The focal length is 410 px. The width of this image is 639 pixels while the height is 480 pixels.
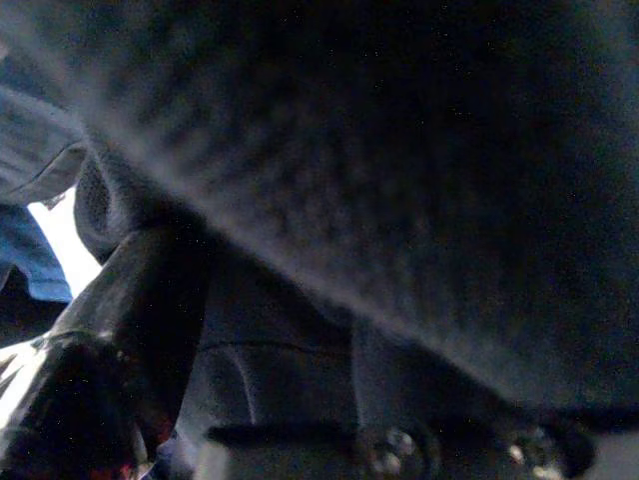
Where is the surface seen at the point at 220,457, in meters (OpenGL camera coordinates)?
(-0.015, -0.034, -0.061)

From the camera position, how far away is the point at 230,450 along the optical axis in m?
0.061

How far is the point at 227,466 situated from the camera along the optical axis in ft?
0.201

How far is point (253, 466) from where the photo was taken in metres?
0.061

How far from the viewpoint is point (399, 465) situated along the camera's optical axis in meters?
0.060

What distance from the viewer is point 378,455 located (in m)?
0.061

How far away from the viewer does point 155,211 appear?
7.6cm

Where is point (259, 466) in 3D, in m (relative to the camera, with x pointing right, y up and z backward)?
(-0.009, -0.035, -0.061)

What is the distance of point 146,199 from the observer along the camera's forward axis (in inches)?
2.93

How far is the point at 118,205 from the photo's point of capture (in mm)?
76

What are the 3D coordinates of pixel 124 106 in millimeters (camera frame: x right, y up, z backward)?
(-26, 17, -54)

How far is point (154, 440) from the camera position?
0.063 m
